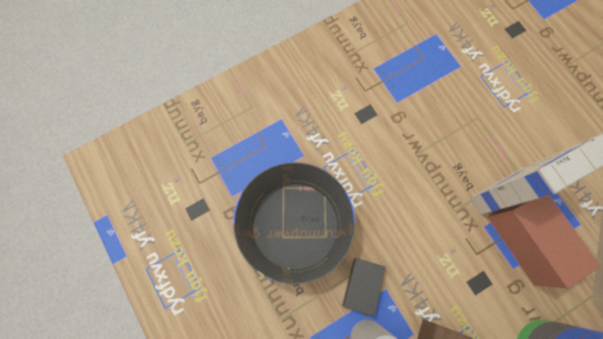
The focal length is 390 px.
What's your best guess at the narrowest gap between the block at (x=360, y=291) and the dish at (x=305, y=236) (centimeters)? 1.7 cm
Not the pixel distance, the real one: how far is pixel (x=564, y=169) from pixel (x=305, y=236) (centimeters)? 20.7 cm
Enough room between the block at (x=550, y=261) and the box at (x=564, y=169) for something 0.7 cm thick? no
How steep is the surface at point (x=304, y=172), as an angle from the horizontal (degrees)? 76°
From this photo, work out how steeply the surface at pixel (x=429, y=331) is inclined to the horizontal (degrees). 90°
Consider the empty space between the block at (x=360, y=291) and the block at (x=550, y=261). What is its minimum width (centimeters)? 11.0 cm
